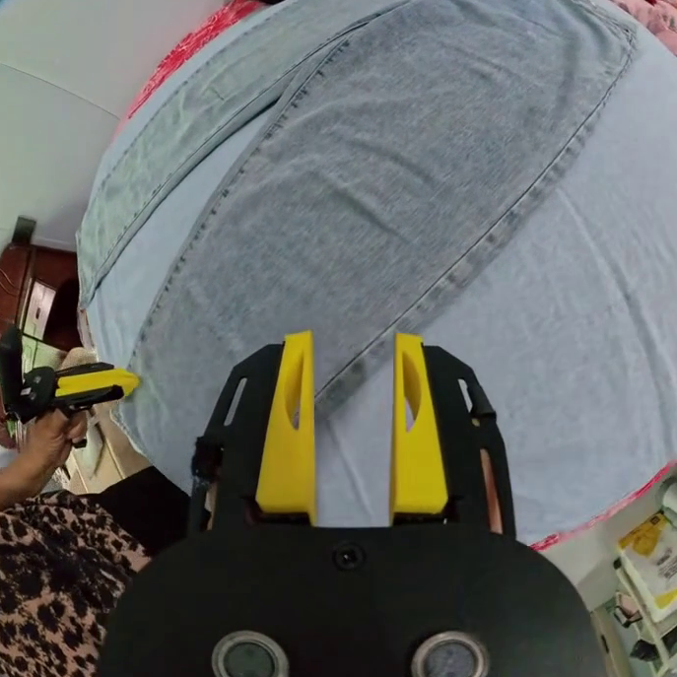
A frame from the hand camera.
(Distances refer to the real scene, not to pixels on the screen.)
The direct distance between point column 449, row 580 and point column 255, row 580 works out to 38 mm.
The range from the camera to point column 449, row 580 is 38 mm.
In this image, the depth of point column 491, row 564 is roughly 39 mm.
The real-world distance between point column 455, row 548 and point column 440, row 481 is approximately 20 mm.
